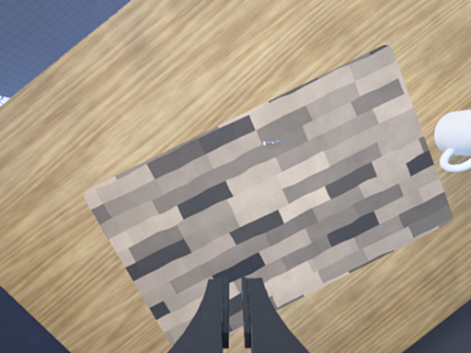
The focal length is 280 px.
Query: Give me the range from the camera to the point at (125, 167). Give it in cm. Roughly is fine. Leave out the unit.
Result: 39
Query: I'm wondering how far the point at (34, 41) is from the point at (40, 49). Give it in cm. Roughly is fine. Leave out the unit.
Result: 4
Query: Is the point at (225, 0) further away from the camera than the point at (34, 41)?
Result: no
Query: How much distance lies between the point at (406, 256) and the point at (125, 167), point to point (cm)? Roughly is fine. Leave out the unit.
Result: 46
